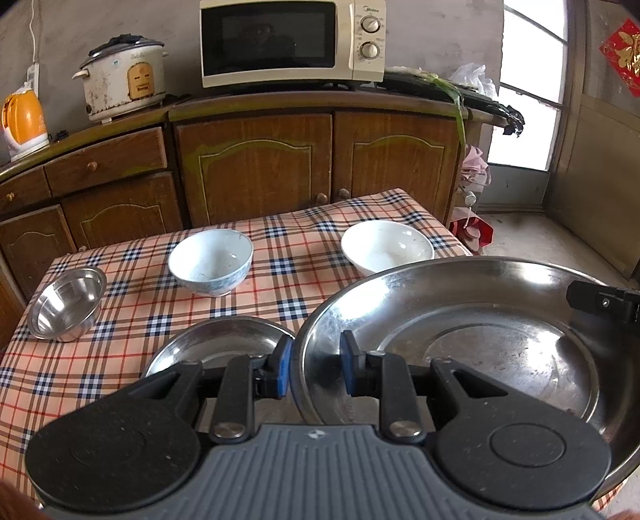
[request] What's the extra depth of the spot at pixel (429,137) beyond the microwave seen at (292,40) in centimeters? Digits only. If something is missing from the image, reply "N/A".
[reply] 14.2
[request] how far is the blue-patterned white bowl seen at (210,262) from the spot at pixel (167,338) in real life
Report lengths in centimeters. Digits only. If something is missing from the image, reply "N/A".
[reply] 15.0
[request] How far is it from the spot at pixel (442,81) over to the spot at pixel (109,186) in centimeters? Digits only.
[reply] 93.0
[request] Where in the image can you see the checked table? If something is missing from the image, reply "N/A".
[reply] (132,304)
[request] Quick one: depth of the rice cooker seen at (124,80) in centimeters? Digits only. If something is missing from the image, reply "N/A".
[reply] 56.2
